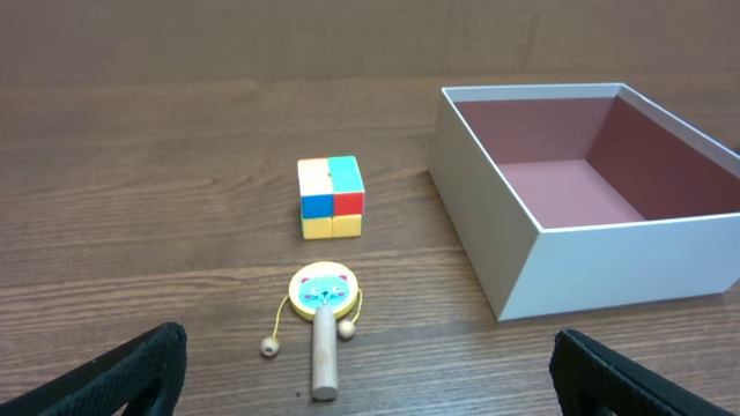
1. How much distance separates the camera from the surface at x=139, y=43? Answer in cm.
It's 50.3 cm away.
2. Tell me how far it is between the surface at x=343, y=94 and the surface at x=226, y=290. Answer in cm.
Around 35.0 cm.
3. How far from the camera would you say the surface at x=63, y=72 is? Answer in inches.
Estimated at 20.2 in.
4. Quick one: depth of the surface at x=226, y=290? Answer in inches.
11.0 in or so.
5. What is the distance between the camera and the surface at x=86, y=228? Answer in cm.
Around 32.0 cm.
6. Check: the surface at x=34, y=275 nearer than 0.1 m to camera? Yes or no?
no
